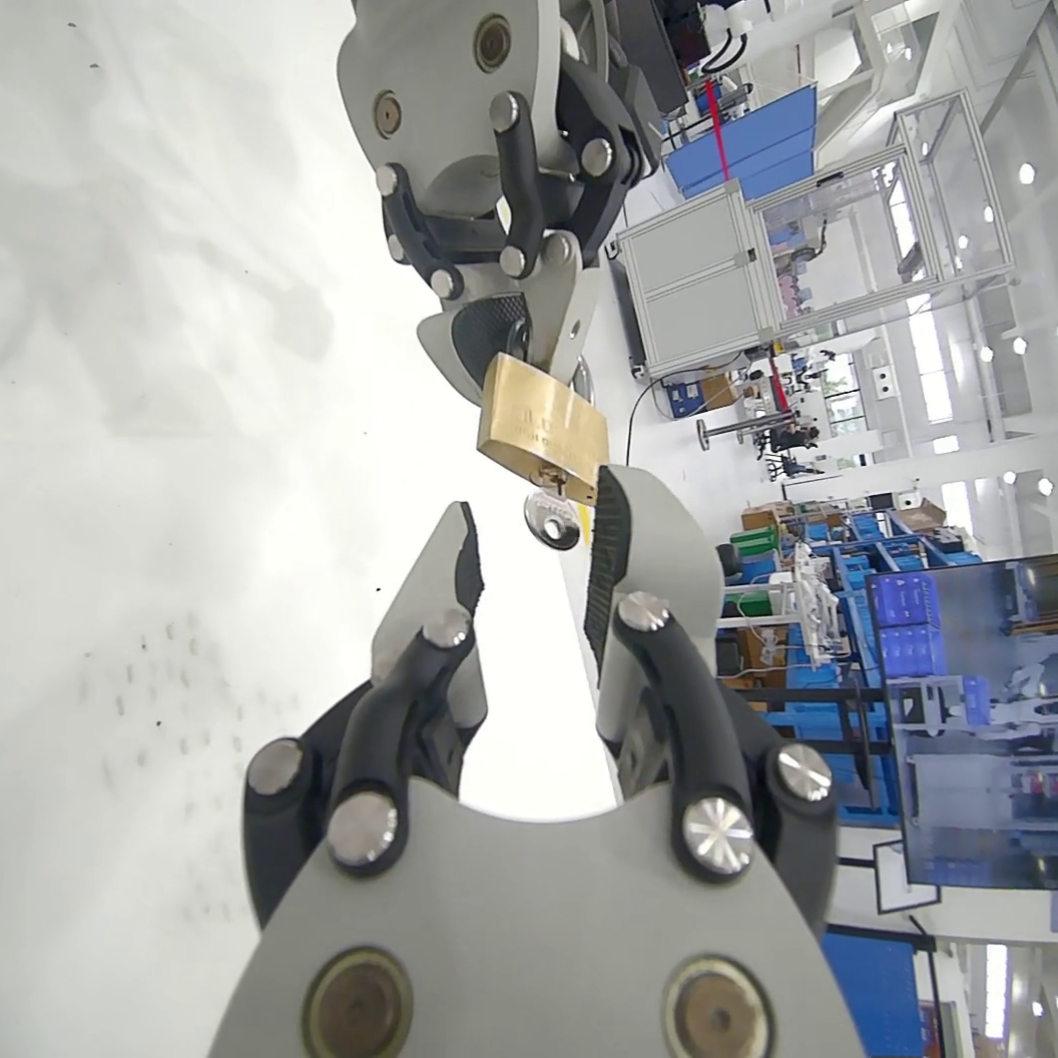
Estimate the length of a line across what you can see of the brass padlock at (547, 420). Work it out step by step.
True size ≈ 3.1 cm
Opposite edges: (523, 476), (563, 385)
Size in pixels = sqrt((563 - 523)^2 + (476 - 385)^2) = 99 px
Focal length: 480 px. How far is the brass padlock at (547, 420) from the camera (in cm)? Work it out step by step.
Depth = focal length * true size / size in pixels = 480 * 3.1 / 99 = 15.0 cm
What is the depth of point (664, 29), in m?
3.101
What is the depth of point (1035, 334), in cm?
497.0
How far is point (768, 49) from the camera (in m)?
5.514
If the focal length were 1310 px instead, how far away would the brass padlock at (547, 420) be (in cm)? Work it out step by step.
Depth = focal length * true size / size in pixels = 1310 * 3.1 / 99 = 41.0 cm
